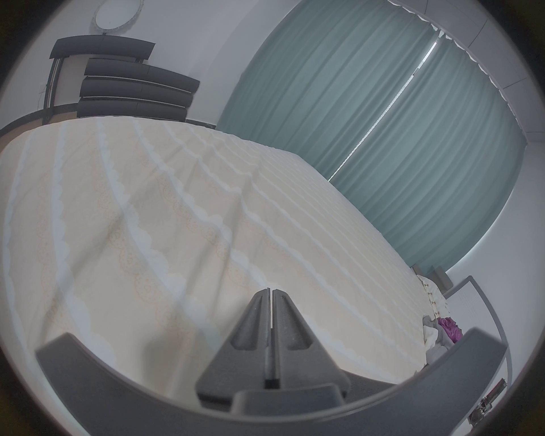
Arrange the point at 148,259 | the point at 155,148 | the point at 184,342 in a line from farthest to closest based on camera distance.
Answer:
the point at 155,148 > the point at 148,259 > the point at 184,342

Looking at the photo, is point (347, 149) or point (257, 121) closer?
point (347, 149)

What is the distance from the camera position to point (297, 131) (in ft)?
4.265

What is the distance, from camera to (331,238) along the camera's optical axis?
33.0 cm

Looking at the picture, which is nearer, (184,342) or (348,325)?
(184,342)

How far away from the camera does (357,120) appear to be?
3.408 ft

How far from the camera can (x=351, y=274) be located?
10.73 inches

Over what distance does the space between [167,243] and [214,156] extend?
9.34 inches

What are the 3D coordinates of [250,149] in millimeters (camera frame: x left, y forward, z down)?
(78, 500, -249)

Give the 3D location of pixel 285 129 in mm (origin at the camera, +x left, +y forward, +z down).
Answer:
(-131, 1349, -891)

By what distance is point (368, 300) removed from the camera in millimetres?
240

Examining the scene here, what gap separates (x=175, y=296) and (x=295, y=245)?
179 mm

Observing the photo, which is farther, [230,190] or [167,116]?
[167,116]

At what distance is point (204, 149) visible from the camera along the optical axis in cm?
29.3

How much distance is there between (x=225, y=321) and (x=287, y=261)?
0.114 metres

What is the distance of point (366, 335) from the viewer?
0.170 meters

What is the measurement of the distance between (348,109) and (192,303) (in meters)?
1.592

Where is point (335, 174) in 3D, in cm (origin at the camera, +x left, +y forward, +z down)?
(-59.0, 126.5, -40.3)

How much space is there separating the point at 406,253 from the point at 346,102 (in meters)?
1.571

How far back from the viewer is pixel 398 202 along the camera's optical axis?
42.21 inches

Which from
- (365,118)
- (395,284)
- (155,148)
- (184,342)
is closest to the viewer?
(184,342)

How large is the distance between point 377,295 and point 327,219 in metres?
0.241

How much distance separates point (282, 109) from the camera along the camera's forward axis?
1.294 meters
